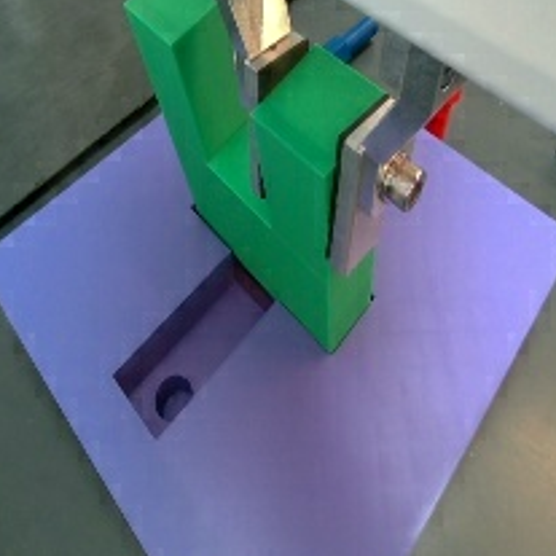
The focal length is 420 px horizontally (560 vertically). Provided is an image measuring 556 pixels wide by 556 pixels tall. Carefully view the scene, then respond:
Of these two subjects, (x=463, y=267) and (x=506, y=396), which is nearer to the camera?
(x=463, y=267)

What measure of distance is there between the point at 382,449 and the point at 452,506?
0.070 metres

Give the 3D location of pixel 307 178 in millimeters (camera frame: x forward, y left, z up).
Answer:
(123, -9, 22)

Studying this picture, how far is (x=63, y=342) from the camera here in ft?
0.662

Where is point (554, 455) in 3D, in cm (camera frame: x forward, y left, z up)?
(22.2, -15.0, -7.2)

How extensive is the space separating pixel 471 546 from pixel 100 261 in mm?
219

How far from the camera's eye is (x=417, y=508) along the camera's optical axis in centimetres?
16.2

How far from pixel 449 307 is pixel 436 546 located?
0.090 m

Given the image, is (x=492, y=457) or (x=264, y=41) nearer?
(x=264, y=41)

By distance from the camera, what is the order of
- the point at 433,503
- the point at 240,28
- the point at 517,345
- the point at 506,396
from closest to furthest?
1. the point at 240,28
2. the point at 433,503
3. the point at 517,345
4. the point at 506,396

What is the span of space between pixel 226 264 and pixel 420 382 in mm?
108

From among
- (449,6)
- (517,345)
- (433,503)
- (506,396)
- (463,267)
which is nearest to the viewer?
(449,6)

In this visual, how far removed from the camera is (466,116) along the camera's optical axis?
13.78 inches

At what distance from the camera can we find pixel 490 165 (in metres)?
0.324

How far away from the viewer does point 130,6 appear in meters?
0.159

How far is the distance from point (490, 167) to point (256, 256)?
22.3 centimetres

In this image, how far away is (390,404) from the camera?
7.17 inches

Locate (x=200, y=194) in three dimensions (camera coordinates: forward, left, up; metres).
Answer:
(0.210, 0.038, 0.031)

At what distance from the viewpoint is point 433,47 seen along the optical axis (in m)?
0.071

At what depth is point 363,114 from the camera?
0.125m

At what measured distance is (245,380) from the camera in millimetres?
190

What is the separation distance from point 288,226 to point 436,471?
9.7cm

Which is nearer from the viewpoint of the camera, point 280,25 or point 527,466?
point 280,25
